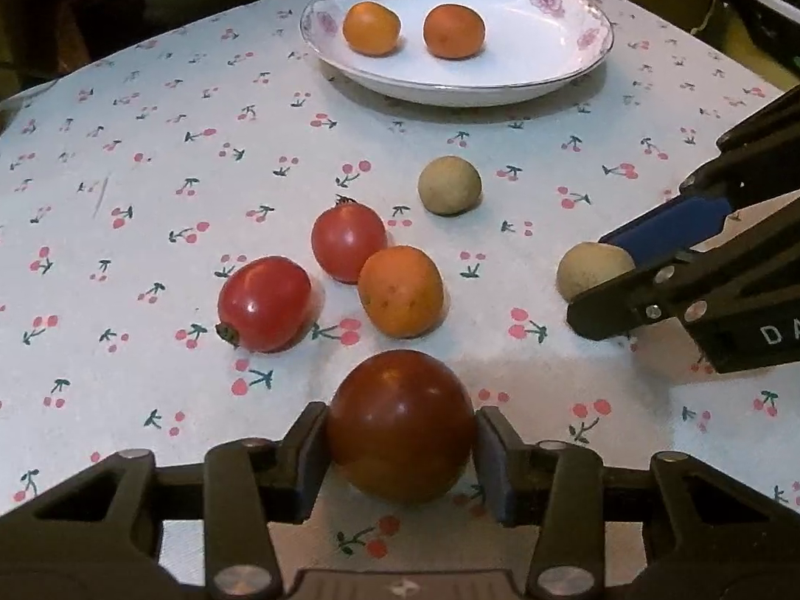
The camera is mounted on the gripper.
[request] If you covered the half of the photo that doesn't show the part of the white cherry-print cloth located at x=53, y=190, which half would stay visible, right or left?
[reply] left
[request] Would the tan round fruit located at x=450, y=186 need a longer hook than the large dark red round tomato located at x=400, y=425 to pull it in to the camera?
[reply] yes
[request] Would panning the wrist camera slightly right bring the white cherry-print cloth located at x=53, y=190 nearer the image centre?
[reply] no
